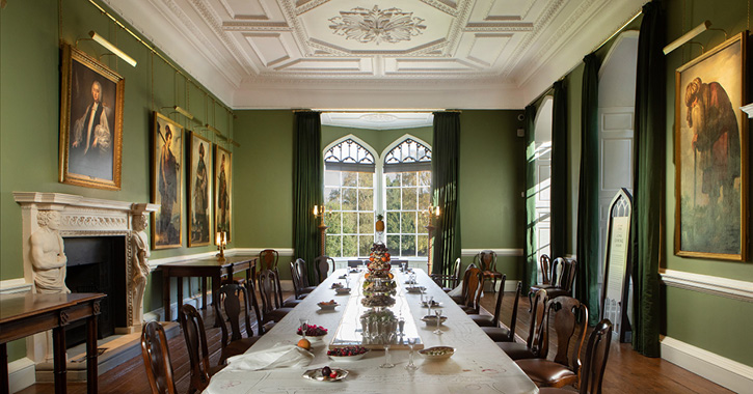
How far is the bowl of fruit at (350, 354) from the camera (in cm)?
258.2
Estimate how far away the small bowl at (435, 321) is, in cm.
346.5
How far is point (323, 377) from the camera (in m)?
2.246
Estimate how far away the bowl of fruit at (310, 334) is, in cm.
303.3
